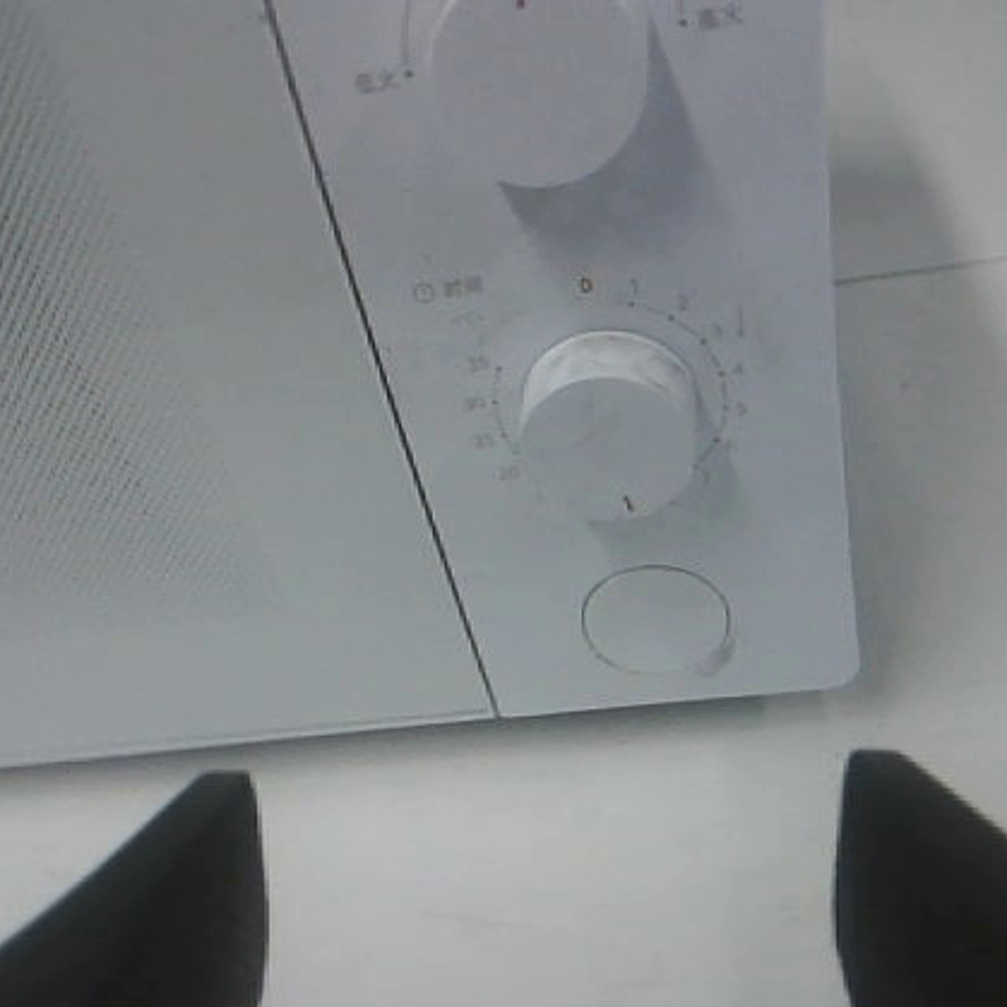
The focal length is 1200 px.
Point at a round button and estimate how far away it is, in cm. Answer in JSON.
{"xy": [659, 616], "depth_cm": 28.7}
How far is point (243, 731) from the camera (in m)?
0.332
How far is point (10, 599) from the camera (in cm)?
31.1
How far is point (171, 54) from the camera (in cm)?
22.1
